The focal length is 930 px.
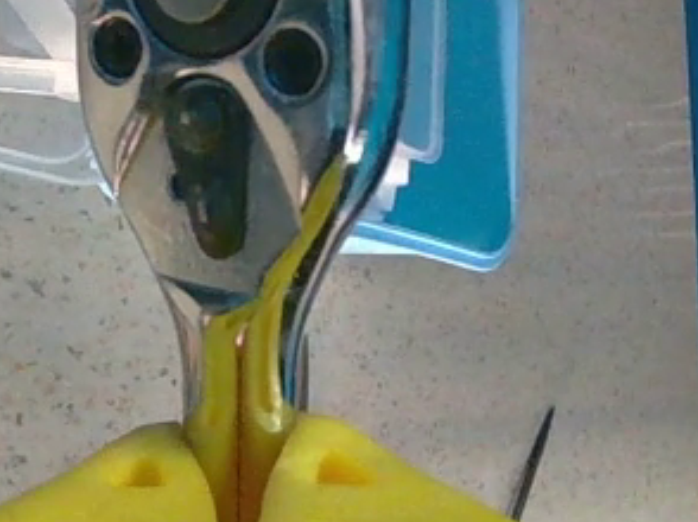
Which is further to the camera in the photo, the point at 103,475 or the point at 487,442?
the point at 487,442

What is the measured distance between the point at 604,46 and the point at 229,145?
0.561 metres

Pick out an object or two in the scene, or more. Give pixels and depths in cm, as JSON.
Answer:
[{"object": "ratchet", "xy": [238, 51], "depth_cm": 7.7}]

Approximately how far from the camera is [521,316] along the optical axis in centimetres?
50.1

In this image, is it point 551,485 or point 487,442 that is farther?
point 551,485

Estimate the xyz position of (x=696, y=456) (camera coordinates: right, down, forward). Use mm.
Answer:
(233, 130, 683)

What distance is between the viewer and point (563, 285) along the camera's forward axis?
0.539 m

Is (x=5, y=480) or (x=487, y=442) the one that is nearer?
(x=5, y=480)

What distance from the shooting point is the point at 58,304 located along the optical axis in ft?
0.906

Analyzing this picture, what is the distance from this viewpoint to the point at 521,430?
0.496m

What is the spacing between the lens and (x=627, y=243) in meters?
0.612

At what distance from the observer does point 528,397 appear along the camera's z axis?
50.2 cm

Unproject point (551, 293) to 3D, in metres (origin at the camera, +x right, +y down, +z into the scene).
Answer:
(0.108, 0.016, 0.528)

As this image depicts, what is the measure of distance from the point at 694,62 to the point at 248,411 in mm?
723

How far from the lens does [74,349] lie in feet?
0.924

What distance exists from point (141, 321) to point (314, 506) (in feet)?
0.772

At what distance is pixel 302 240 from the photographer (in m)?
0.081
